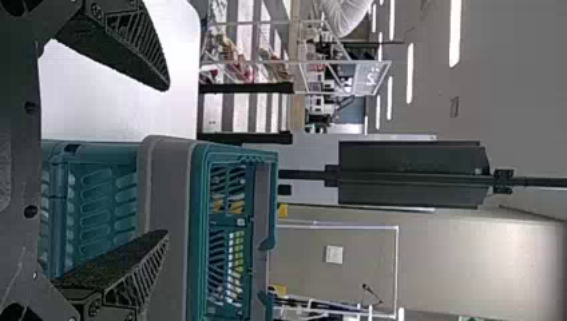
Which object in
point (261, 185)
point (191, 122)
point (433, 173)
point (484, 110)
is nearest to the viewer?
point (261, 185)

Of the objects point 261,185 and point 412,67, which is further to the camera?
point 412,67

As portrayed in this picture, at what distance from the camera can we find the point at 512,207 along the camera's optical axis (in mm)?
2405

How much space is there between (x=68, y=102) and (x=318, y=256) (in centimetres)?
203.9

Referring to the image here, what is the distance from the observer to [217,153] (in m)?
0.265

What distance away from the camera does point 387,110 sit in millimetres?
5879

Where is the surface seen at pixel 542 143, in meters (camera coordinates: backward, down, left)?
(-2.203, -0.120, -1.987)

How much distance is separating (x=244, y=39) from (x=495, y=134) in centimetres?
269.3

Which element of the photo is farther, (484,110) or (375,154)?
(484,110)

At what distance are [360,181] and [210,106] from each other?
1588 millimetres

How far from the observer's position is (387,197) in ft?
4.817

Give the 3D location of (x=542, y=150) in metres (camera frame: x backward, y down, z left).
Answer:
(-2.194, -0.068, -1.980)

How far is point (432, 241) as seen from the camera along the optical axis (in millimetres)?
2015

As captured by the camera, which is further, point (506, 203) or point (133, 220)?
point (506, 203)

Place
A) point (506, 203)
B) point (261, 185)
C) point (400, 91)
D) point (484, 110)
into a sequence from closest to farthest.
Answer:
1. point (261, 185)
2. point (506, 203)
3. point (484, 110)
4. point (400, 91)

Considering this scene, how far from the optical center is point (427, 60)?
4868 millimetres

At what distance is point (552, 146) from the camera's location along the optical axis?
6.916 ft

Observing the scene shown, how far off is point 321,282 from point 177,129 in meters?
1.893

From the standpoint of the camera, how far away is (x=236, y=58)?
202.8 centimetres

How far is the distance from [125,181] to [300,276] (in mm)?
2137

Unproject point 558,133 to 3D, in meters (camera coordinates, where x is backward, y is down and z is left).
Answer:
(-2.079, -0.190, -1.990)

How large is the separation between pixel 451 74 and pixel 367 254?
307.2 centimetres

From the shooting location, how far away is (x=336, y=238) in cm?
215.2
